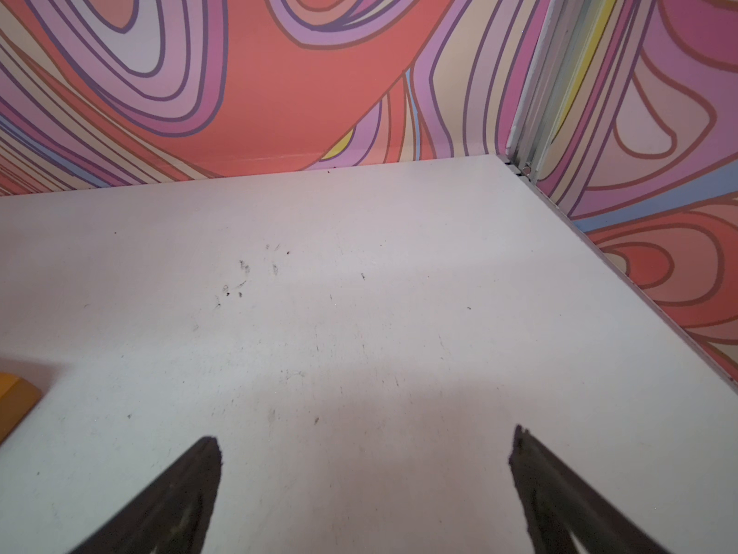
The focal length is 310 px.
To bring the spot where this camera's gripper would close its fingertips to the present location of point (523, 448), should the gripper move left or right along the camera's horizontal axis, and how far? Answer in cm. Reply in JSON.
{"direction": "right", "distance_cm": 4.6}

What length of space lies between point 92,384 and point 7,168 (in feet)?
1.173

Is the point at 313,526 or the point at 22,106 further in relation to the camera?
the point at 22,106

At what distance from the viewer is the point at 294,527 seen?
0.147 meters

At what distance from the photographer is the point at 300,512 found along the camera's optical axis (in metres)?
0.151

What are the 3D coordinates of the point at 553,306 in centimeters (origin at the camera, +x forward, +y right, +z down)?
(24.2, 14.2, 2.1)

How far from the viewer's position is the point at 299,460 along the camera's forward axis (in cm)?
16.6

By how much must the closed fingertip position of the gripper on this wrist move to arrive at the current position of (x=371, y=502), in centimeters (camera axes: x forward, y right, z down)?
(5.9, 0.2, 5.4)

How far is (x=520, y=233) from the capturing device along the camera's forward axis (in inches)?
11.98

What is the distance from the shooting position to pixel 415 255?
11.15 inches

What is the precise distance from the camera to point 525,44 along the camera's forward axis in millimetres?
366

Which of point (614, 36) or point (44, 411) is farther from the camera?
point (614, 36)

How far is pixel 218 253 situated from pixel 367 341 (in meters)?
0.163

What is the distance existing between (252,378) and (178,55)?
0.333 metres

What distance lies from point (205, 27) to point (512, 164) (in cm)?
40.8

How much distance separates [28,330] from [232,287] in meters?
0.142

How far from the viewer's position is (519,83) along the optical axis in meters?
0.394

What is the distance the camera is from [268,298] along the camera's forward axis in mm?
246

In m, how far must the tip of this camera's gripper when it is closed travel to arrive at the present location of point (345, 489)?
0.081

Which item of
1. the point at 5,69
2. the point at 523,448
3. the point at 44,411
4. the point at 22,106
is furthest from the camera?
the point at 22,106

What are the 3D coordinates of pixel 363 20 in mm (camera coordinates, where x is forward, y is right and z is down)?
(330, -7, -256)

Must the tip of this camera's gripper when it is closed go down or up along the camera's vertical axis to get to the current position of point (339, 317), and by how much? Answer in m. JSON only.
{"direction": "up", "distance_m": 0.022}

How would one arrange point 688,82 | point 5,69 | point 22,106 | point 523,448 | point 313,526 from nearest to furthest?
point 523,448, point 313,526, point 688,82, point 5,69, point 22,106

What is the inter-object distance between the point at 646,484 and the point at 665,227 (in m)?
0.211

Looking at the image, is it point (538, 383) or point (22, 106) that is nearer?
point (538, 383)

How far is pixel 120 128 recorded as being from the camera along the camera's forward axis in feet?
1.172

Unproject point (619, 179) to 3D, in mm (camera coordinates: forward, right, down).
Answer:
(312, 249, -90)
